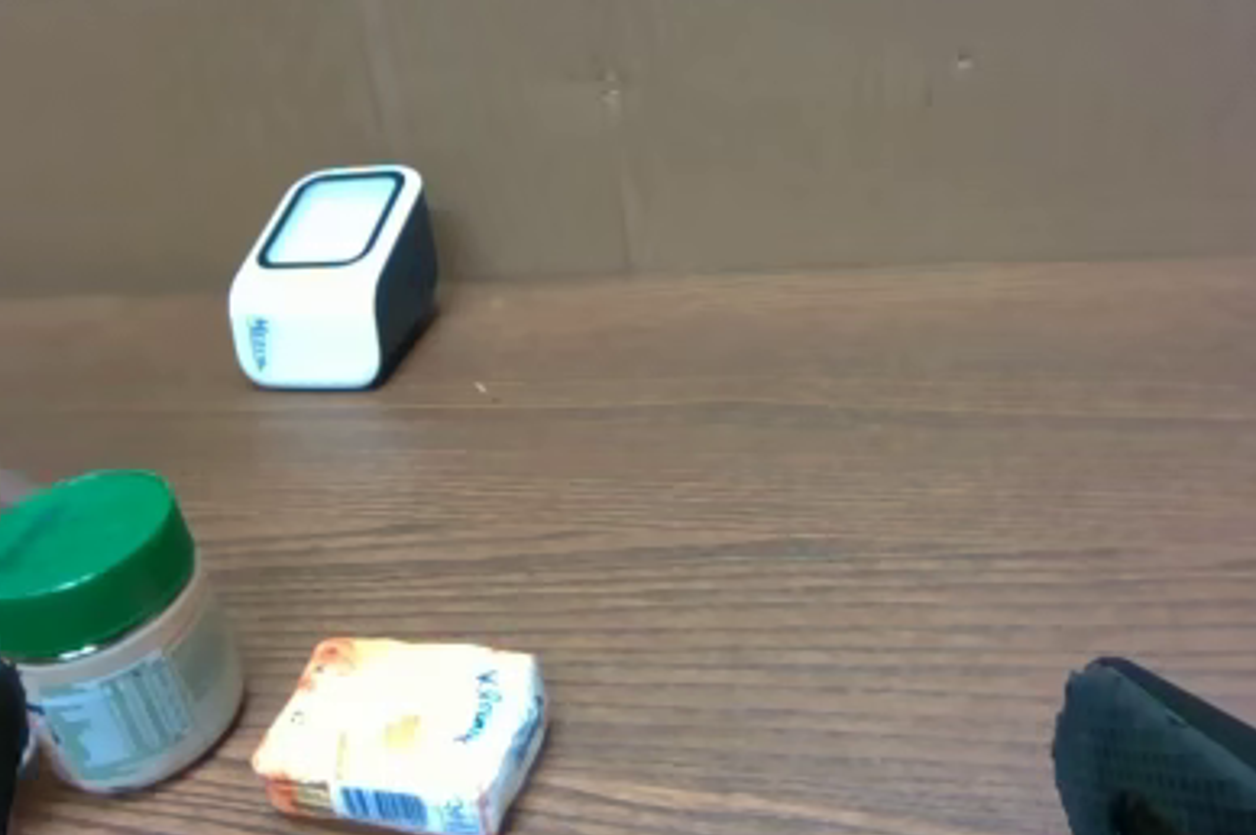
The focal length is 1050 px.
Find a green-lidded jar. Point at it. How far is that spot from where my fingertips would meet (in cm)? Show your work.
Where the fingertips would meet: pixel (558, 708), depth ≈ 9.5 cm
Green-lidded jar: pixel (98, 613), depth ≈ 30.8 cm
Ahead = object depth - fingertip depth = 30.8 - 9.5 = 21.3 cm
Right of the fingertips ≈ -13.6 cm
Down from the fingertips ≈ 5.1 cm
Straight-line distance = √(ahead² + right² + down²) = √(21.3² + (-13.6)² + 5.1²) = 25.8 cm
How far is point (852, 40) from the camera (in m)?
0.564
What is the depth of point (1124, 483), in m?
0.401
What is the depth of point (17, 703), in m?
0.093
